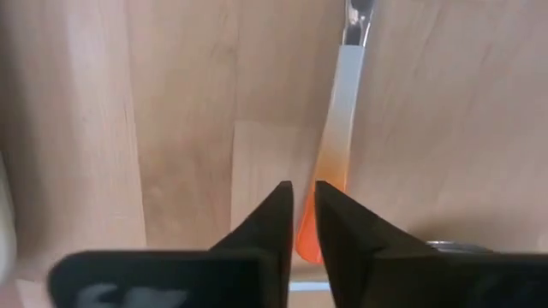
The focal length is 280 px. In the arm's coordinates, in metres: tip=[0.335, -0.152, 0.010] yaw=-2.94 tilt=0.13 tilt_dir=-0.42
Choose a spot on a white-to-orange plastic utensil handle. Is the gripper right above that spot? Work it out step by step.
White-to-orange plastic utensil handle: pixel (334, 153)
Where the gripper would land: (299, 185)
Gap right in the picture ≈ 0.013 m
Gap up in the picture ≈ 0.016 m
Picture right, in the arm's axes = (cos(yaw), sin(yaw)) = (cos(-2.94), sin(-2.94)) = (-0.980, -0.200)
Picture up, in the arm's axes = (-sin(yaw), cos(yaw)) = (0.200, -0.980)
Move = gap right × picture right + gap up × picture up = 0.013 × (-0.980, -0.200) + 0.016 × (0.200, -0.980) = (-0.010, -0.018) m
Target = tip + move = (0.335, -0.152) + (-0.010, -0.018) = (0.325, -0.170) m
Length of the move = √((-0.010)² + (-0.018)²) = 0.021 m
Lined up (within 0.02 m)? 0.021 ≥ 0.02, so no
